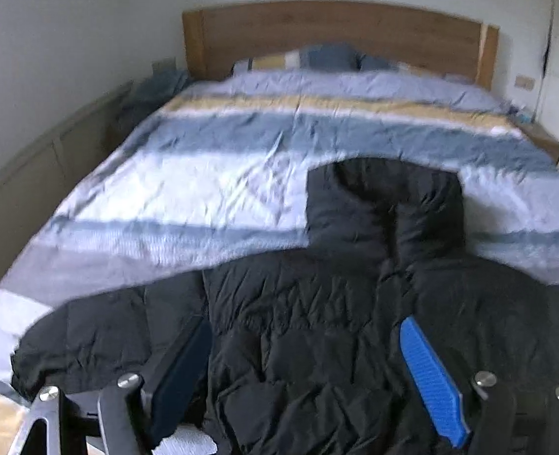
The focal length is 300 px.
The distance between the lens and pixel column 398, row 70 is 136.0 cm.
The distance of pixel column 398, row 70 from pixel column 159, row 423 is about 169.2 cm.
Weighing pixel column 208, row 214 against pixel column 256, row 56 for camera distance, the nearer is pixel column 208, row 214.
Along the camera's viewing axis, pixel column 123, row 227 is 60.0 cm out.
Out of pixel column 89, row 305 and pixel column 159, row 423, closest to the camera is pixel column 159, row 423.
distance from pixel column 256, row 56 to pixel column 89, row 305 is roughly 154.6 cm
